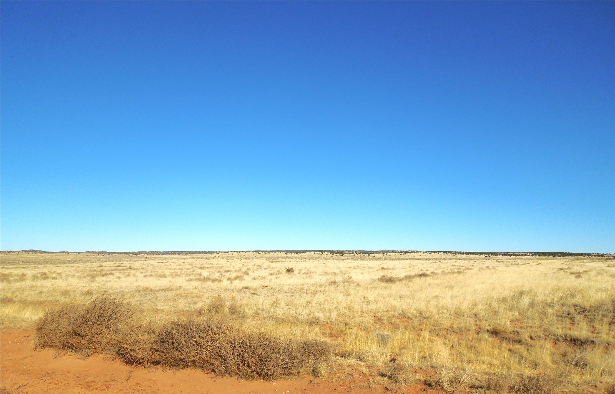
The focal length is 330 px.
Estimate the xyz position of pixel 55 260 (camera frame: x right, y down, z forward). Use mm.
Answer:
(-51343, 12892, 68125)

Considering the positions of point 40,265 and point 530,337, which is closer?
point 530,337

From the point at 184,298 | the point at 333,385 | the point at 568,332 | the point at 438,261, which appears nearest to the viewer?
the point at 333,385

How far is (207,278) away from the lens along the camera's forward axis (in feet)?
90.2

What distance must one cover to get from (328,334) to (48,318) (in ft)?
27.8

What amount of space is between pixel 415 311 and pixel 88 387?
460 inches

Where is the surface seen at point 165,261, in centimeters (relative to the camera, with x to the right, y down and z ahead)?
(-2659, 1202, 6244)

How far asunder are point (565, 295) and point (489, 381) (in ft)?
42.7

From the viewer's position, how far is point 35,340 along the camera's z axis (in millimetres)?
9469

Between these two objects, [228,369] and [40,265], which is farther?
[40,265]

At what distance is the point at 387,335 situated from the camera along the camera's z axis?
10164mm

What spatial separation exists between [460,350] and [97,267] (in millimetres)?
47391

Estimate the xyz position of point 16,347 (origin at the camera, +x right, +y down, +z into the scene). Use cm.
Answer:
(-819, 424, 939)

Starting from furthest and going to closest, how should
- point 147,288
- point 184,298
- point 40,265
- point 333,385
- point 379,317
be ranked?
point 40,265
point 147,288
point 184,298
point 379,317
point 333,385

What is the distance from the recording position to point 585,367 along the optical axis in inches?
294

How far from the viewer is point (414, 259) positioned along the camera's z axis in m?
72.2

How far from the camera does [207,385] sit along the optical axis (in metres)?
6.85

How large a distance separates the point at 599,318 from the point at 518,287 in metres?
8.67

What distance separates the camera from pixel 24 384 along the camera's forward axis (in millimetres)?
6988

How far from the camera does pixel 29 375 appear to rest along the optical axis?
24.6ft

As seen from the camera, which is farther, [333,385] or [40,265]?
[40,265]

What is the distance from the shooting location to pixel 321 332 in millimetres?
11375

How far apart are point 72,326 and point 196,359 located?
14.1 feet
